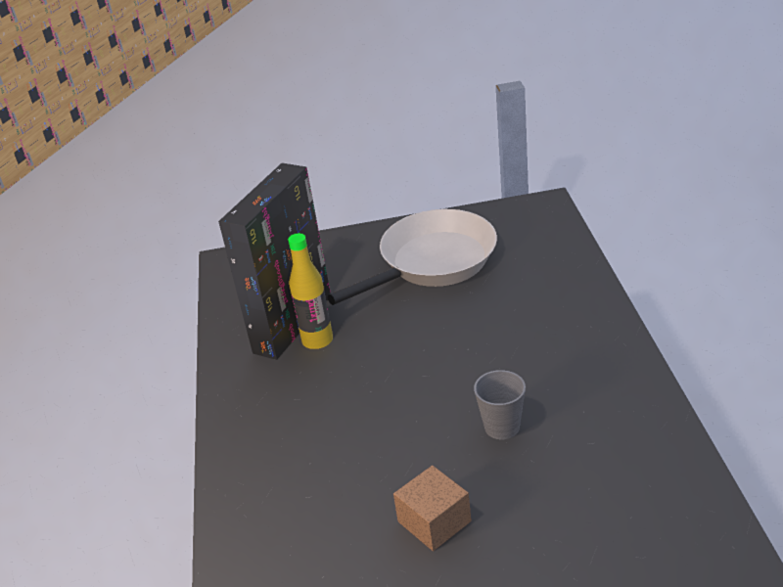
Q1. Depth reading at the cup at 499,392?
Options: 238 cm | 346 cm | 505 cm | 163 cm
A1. 163 cm

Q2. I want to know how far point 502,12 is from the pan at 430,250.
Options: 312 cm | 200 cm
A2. 312 cm

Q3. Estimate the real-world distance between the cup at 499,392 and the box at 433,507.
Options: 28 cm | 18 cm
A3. 28 cm

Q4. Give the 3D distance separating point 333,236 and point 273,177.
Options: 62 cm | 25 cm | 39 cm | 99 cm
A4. 39 cm

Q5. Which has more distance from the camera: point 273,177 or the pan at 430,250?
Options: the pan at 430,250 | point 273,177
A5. the pan at 430,250

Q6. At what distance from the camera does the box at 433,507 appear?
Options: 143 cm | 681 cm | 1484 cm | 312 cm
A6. 143 cm

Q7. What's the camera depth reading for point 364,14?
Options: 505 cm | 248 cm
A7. 505 cm

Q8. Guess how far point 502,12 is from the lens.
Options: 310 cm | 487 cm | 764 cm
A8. 487 cm

